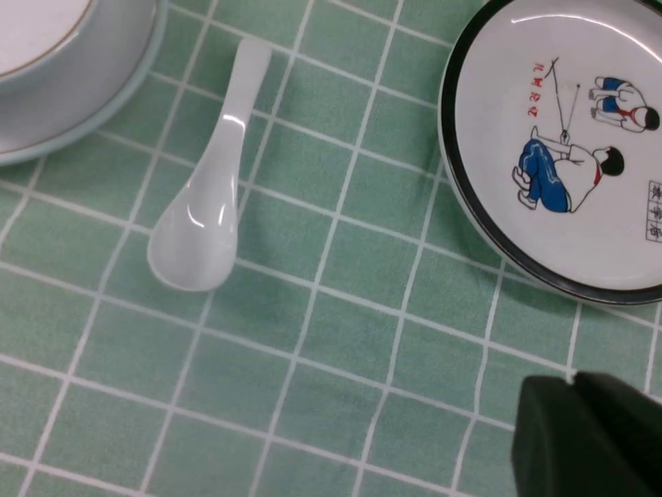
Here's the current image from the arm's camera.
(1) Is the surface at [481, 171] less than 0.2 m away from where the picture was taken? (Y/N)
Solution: N
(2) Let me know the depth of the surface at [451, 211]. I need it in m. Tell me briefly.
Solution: Estimated at 0.347 m.
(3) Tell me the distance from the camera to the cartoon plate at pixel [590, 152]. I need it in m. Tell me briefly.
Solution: Looks like 0.368 m.
